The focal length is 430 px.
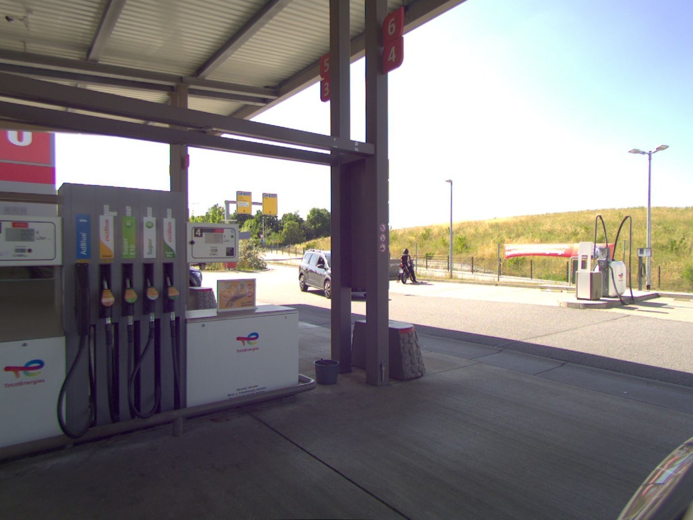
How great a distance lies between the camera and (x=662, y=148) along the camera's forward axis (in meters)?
15.9

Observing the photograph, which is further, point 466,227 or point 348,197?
point 466,227

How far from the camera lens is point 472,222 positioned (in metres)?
58.9

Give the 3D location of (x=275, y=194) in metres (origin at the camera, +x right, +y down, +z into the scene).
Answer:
(-10.20, -8.99, 61.10)

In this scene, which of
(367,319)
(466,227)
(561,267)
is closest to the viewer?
(367,319)

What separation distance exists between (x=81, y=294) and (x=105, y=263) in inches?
12.5

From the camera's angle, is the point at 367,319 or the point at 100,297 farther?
the point at 367,319

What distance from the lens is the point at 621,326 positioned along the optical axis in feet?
30.3

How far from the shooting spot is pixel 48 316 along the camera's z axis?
3.34m

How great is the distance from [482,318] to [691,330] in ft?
13.0

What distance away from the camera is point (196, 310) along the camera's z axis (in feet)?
14.0

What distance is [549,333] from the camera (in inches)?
330

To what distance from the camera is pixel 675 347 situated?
7.46 meters

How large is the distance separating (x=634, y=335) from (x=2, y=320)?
963 centimetres

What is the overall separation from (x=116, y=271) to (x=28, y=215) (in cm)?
72

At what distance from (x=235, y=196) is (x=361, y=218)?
54.7 m

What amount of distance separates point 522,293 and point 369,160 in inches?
514

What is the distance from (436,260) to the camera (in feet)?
146

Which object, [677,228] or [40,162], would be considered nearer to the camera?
[40,162]

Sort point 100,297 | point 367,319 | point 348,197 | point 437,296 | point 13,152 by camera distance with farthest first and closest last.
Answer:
point 13,152 > point 437,296 > point 367,319 > point 348,197 > point 100,297

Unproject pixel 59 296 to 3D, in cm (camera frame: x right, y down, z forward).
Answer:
(-228, 28, 330)

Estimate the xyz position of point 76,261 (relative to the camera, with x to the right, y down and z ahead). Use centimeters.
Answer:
(-209, 1, 322)

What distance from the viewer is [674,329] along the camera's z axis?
360 inches
